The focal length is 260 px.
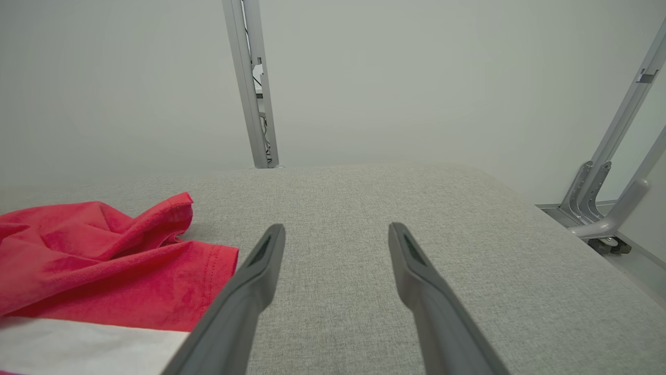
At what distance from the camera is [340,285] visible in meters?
0.203

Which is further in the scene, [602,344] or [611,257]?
[611,257]

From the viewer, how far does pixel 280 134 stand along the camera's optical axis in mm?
666

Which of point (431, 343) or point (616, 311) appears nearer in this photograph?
point (431, 343)

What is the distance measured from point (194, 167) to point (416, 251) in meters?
0.716

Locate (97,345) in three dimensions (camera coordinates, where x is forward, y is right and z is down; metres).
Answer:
(0.154, -0.148, 0.086)

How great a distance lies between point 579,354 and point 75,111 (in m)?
0.920

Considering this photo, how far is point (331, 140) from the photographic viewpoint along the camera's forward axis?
68.1 centimetres

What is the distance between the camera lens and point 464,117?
0.660 meters

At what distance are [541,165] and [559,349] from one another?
78.3 cm

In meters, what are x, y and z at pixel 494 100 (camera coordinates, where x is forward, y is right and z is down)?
(0.638, 0.406, -0.272)

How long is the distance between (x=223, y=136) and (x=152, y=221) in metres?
0.494

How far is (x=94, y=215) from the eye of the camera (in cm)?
22.6

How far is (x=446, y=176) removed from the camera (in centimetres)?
38.6

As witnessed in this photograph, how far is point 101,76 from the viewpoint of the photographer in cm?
54.2

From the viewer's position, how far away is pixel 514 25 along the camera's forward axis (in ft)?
1.810

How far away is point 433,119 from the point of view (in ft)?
2.165

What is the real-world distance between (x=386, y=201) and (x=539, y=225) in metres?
0.169

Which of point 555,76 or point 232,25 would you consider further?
point 555,76

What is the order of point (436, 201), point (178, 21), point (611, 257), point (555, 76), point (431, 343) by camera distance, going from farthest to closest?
1. point (611, 257)
2. point (555, 76)
3. point (178, 21)
4. point (436, 201)
5. point (431, 343)

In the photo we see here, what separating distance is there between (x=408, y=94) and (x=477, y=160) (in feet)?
0.943

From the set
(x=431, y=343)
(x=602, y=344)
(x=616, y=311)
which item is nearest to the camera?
(x=431, y=343)

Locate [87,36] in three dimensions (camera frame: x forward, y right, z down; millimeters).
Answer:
(500, -505, -354)
